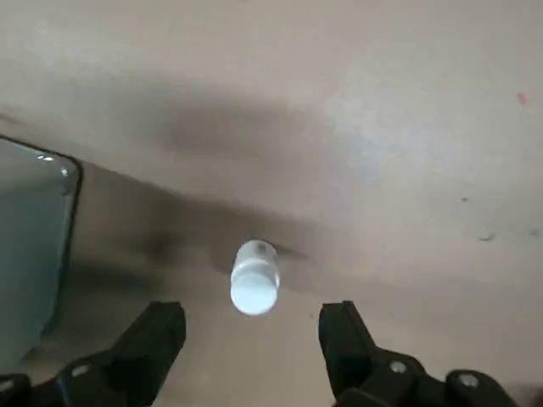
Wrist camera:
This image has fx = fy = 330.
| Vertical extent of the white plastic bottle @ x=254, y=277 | 0.060 m. |
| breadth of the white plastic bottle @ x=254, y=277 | 0.031 m. |
